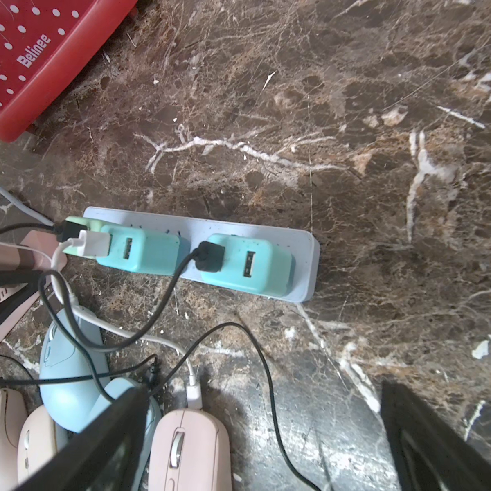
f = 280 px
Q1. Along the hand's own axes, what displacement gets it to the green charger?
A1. That's 0.08 m to the left, 0.01 m up and 0.08 m forward.

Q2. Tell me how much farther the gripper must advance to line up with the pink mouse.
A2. Something like 0.05 m.

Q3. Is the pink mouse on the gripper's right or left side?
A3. I'd say left.

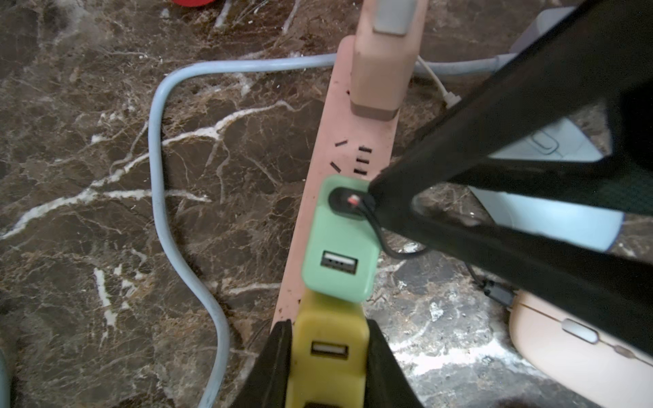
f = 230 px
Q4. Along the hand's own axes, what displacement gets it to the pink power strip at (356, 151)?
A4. That's 0.02 m to the right, 0.05 m up and 0.07 m forward.

